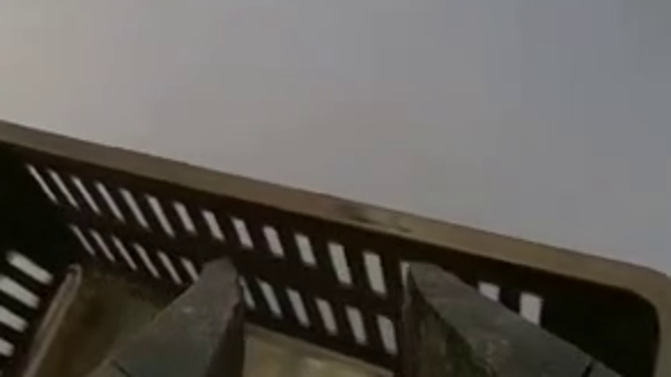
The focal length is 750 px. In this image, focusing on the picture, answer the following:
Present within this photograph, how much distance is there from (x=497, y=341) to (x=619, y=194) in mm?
113

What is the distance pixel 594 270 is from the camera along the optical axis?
11.7 cm

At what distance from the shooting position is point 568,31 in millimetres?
207

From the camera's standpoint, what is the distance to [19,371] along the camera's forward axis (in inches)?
7.26

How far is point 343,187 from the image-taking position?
19.8cm

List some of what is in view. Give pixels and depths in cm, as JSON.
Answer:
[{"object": "black basket", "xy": [251, 247], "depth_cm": 15.1}]

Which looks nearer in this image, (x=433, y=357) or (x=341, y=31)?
(x=433, y=357)

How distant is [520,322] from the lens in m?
0.088

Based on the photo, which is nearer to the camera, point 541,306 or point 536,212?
point 541,306

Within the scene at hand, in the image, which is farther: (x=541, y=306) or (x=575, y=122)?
(x=575, y=122)

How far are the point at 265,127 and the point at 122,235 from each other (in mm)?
58

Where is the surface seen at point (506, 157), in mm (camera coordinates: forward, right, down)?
(193, 42, -8)

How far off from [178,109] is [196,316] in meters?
0.147

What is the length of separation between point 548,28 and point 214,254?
0.365ft

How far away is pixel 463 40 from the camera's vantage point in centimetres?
21.3

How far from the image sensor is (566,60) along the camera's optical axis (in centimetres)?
20.3

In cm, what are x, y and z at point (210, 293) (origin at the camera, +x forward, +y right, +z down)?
(9.3, -1.6, 1.3)

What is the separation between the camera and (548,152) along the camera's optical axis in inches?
7.51
